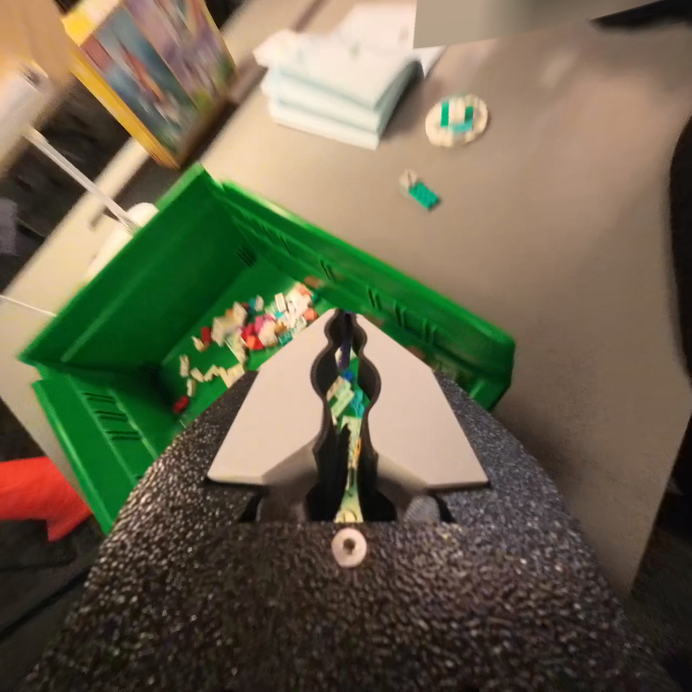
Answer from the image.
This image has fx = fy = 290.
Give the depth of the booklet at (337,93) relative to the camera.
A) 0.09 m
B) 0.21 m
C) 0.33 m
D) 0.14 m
C) 0.33 m
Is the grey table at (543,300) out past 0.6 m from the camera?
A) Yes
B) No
B) No
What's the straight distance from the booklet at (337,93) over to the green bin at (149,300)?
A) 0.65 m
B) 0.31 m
B) 0.31 m
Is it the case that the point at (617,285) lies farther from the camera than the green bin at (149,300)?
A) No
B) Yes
A) No
